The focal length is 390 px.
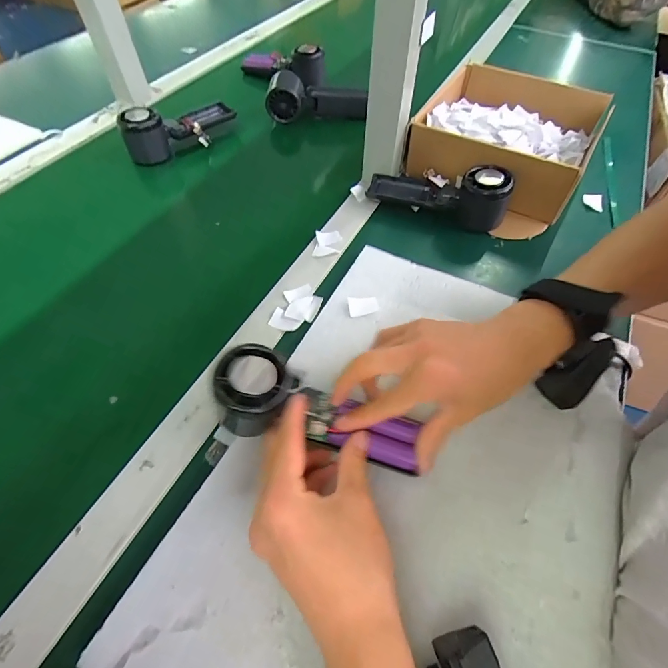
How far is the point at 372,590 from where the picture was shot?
19.6 cm

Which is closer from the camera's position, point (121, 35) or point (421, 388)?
point (421, 388)

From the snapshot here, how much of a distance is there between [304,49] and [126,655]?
0.77 metres

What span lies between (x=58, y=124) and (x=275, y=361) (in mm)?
714

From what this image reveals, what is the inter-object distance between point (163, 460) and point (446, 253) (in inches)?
14.05

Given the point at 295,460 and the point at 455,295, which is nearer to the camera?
the point at 295,460

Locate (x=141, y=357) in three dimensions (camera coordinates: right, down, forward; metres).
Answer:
(-0.240, 0.029, 0.483)

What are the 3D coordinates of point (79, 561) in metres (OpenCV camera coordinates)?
(-0.171, 0.153, 0.259)

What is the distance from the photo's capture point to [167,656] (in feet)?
0.74

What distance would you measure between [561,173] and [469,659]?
0.44 meters

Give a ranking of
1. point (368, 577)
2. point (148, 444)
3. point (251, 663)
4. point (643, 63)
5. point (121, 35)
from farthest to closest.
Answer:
1. point (643, 63)
2. point (121, 35)
3. point (148, 444)
4. point (251, 663)
5. point (368, 577)

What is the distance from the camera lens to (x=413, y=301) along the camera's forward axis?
38.5 cm

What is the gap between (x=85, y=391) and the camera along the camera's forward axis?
1.447 ft

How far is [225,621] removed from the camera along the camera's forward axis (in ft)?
0.77

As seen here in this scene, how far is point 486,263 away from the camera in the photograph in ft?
1.43

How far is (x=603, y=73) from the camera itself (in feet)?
2.85

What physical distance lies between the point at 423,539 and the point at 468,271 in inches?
11.41

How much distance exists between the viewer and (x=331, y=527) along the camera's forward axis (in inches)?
8.24

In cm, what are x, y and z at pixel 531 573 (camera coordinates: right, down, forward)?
(12.6, 15.3, 24.7)

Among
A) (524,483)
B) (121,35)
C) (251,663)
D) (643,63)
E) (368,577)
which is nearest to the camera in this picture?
(368,577)

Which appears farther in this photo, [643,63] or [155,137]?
[643,63]

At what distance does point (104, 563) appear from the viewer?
257mm

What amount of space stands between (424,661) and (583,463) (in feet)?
0.58
